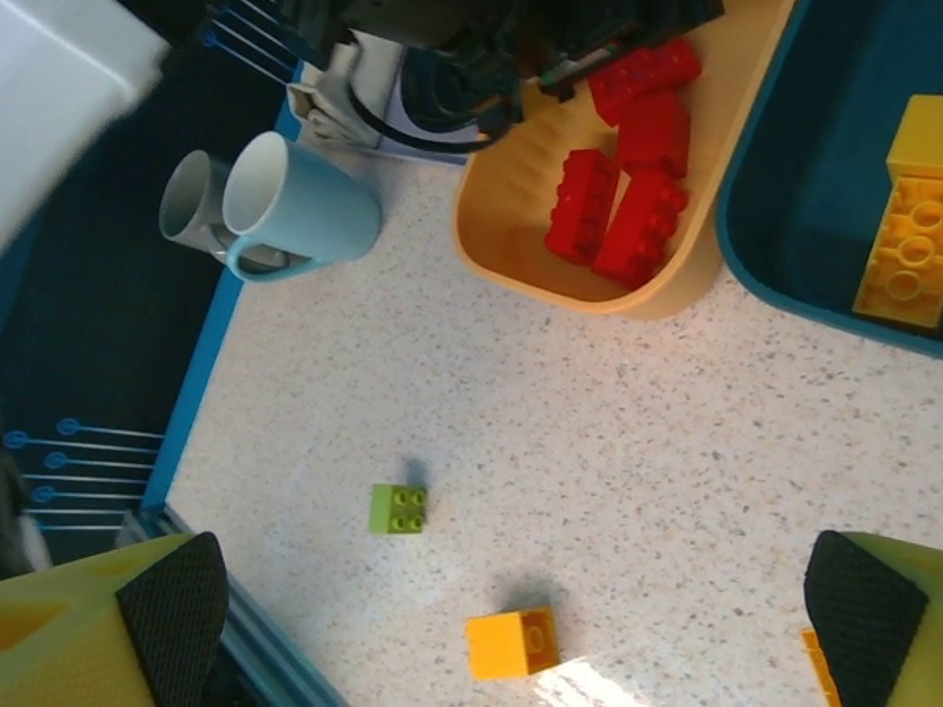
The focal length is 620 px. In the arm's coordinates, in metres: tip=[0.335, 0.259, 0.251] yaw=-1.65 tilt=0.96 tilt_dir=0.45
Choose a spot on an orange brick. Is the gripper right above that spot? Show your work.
Orange brick: pixel (512, 643)
Spot straight below the gripper: (826, 548)
Offset right in the picture ≈ -0.155 m
Offset up in the picture ≈ -0.047 m
Picture right, in the arm's axes = (cos(yaw), sin(yaw)) = (cos(-1.65), sin(-1.65)) = (-0.079, -0.997)
Picture up, in the arm's axes = (-sin(yaw), cos(yaw)) = (0.997, -0.079)
Move = offset right * picture right + offset up * picture up = -0.155 * (-0.079, -0.997) + (-0.047) * (0.997, -0.079) = (-0.035, 0.158) m
New position = tip + move = (0.335, 0.259) + (-0.035, 0.158) = (0.300, 0.417) m
Distance to move = sqrt((-0.035)^2 + 0.158^2) = 0.162 m
Lined up (within 0.02 m)? 0.162 >= 0.02, so no
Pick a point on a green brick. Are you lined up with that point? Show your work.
Green brick: pixel (397, 507)
Spot straight below the gripper: (826, 548)
Offset right in the picture ≈ -0.251 m
Offset up in the picture ≈ 0.026 m
Picture right, in the arm's axes = (cos(yaw), sin(yaw)) = (cos(-1.65), sin(-1.65)) = (-0.079, -0.997)
Picture up, in the arm's axes = (-sin(yaw), cos(yaw)) = (0.997, -0.079)
Move = offset right * picture right + offset up * picture up = -0.251 * (-0.079, -0.997) + 0.026 * (0.997, -0.079) = (0.046, 0.248) m
New position = tip + move = (0.335, 0.259) + (0.046, 0.248) = (0.381, 0.507) m
Distance to move = sqrt(0.046^2 + 0.248^2) = 0.252 m
Lined up (within 0.02 m)? 0.252 >= 0.02, so no
